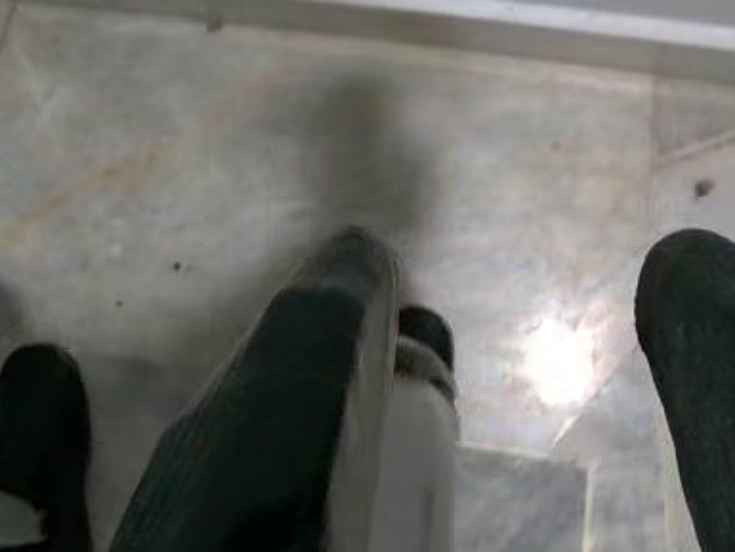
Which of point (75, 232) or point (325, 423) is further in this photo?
point (75, 232)

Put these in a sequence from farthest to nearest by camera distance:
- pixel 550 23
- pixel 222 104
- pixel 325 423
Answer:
pixel 222 104, pixel 550 23, pixel 325 423

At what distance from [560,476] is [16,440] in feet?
1.454

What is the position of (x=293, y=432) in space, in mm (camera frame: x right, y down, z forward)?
(-6, 12, 62)

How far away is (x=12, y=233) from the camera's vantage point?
69.7cm

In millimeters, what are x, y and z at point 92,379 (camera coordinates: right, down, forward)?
(-230, 86, 690)

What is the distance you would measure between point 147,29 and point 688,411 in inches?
26.51

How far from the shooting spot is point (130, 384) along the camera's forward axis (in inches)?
26.98

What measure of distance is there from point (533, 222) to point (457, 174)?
0.247 ft

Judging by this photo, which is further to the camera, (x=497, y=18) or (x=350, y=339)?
(x=497, y=18)

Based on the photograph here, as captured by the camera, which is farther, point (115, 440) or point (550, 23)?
point (115, 440)

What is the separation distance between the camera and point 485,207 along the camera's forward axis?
0.640 meters

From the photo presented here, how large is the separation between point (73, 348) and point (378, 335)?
2.169 ft

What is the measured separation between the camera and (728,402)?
7.0 centimetres

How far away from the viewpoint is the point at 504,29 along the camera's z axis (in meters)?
0.572

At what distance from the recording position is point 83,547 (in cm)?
67.9

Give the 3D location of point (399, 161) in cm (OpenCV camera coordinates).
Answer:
(2.7, -9.6, 64.8)

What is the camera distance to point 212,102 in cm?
66.9

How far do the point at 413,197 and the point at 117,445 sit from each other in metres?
0.323

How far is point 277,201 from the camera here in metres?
0.665

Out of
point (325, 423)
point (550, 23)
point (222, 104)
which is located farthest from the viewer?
point (222, 104)

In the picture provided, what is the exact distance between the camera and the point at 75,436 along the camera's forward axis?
2.239 feet
